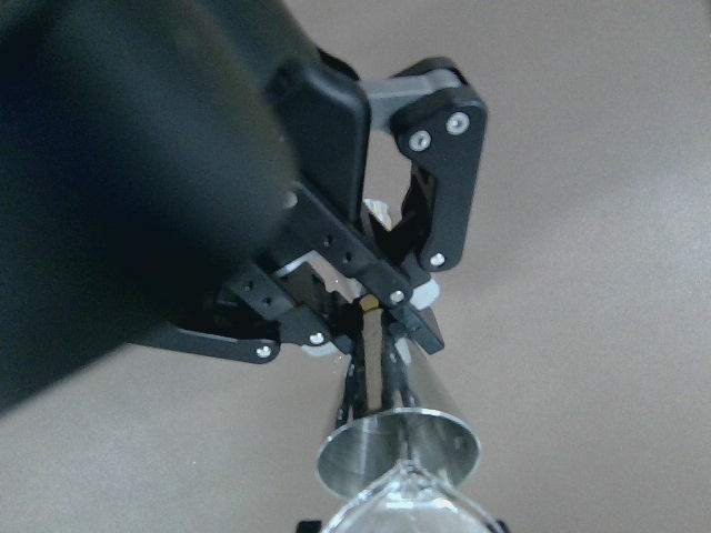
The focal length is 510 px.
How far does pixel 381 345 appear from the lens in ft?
0.493

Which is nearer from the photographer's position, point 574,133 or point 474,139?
point 474,139

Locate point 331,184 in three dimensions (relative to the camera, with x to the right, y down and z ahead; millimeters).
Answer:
(-6, -19, 119)

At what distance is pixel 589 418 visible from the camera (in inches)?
12.45

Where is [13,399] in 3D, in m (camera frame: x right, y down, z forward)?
(-0.031, 0.012, 0.046)

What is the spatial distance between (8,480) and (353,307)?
31.4cm

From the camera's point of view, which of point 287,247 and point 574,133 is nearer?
point 287,247

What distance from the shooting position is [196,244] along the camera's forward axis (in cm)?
4.5

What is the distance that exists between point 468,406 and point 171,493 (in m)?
0.200

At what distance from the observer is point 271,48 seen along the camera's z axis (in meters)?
0.093

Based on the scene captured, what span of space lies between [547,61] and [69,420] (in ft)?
1.208

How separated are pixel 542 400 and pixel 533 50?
20.7 centimetres

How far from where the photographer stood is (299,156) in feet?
0.370

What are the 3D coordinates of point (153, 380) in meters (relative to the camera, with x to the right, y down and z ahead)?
(-0.129, 0.073, 0.326)

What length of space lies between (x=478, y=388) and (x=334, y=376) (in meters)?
0.089

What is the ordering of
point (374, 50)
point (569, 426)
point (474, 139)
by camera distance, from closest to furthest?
point (474, 139)
point (374, 50)
point (569, 426)

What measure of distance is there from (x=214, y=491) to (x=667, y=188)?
335mm

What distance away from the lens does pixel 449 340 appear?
315 millimetres

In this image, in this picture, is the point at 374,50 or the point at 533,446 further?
the point at 533,446

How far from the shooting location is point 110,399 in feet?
1.080

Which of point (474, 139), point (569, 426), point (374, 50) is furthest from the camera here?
point (569, 426)

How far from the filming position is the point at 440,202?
0.412 ft

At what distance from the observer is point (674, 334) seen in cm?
30.8
